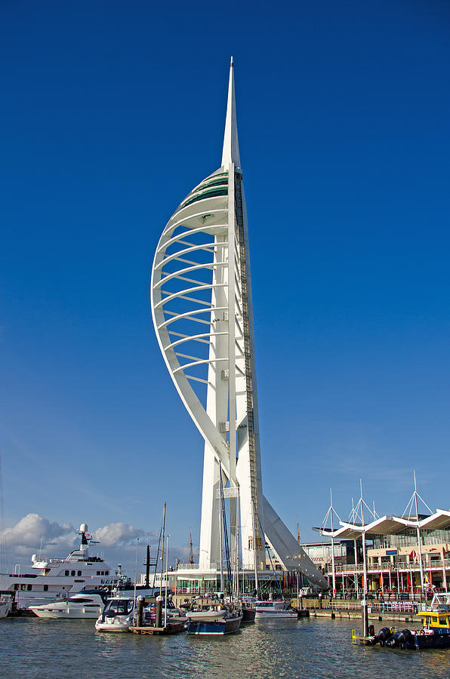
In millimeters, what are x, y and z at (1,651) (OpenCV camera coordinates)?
(-10185, 14253, 27828)

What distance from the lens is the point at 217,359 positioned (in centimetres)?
5100

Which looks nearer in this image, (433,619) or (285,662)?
(285,662)

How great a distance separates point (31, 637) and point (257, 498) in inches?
846

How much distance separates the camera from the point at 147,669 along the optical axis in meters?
22.9

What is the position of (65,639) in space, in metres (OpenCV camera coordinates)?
(-8.62, 16.20, 32.91)

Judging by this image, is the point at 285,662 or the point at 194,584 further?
the point at 194,584

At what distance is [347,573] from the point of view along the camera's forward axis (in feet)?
217

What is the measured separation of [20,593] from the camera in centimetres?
5247

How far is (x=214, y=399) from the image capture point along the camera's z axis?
5425 cm

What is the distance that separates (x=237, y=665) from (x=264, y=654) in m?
2.96

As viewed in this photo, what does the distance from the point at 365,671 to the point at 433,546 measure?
132 ft

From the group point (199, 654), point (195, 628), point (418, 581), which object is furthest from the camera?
point (418, 581)

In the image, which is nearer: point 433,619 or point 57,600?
point 433,619

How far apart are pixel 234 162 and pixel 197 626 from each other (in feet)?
144

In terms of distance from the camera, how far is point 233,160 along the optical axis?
2406 inches

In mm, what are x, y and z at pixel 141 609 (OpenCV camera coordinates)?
(-4671, 15153, 34125)

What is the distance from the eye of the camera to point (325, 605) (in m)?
47.2

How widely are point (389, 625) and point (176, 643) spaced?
43.3ft

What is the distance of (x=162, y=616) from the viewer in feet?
120

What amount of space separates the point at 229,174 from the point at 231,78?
15.4 metres

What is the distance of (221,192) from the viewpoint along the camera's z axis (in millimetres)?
58000

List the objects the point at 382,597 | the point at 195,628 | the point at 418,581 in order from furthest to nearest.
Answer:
1. the point at 418,581
2. the point at 382,597
3. the point at 195,628
